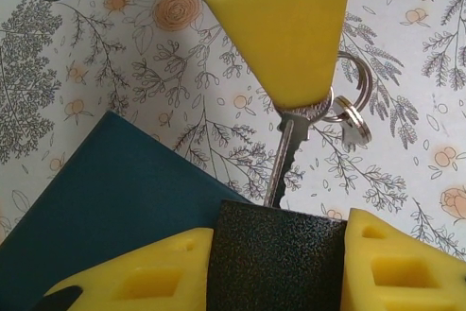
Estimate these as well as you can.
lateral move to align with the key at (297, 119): Right by 7 millimetres
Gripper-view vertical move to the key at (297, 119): Up
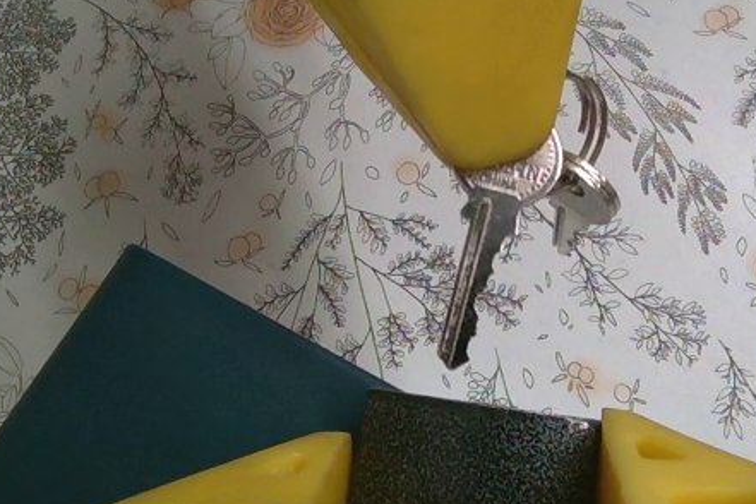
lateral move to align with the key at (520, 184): Right by 8 millimetres
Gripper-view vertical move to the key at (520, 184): Up
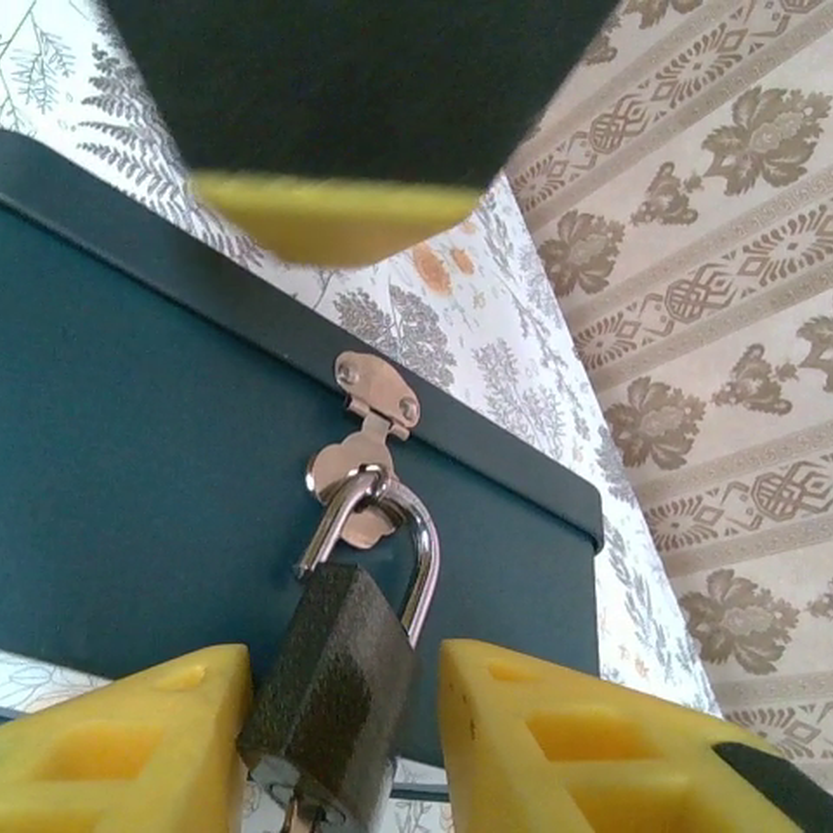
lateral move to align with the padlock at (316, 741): Left by 4 millimetres
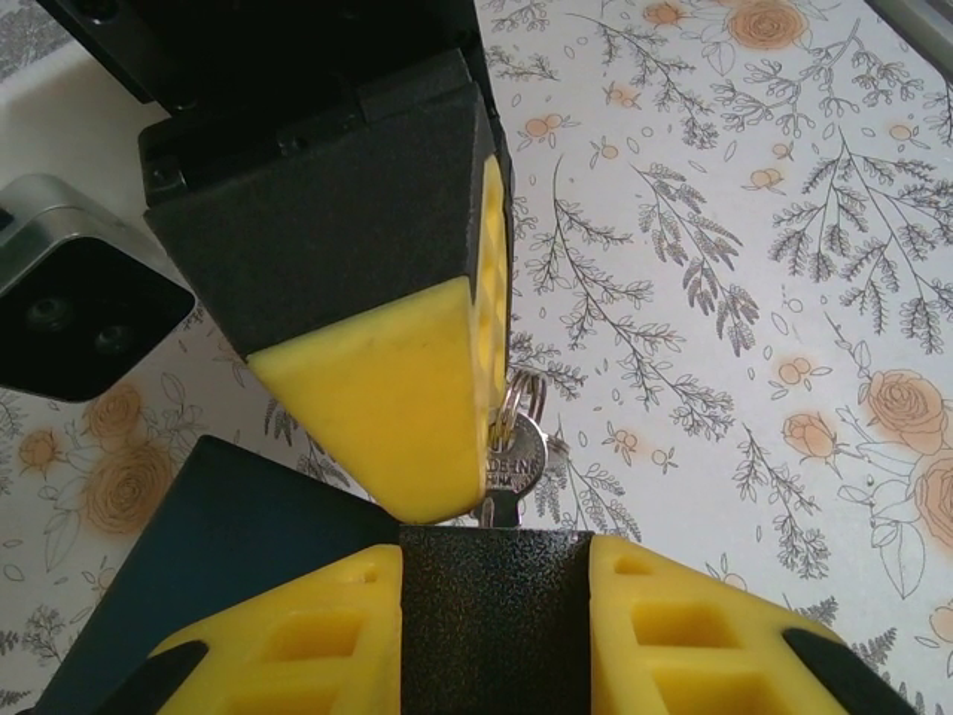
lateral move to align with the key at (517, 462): Right by 4 millimetres
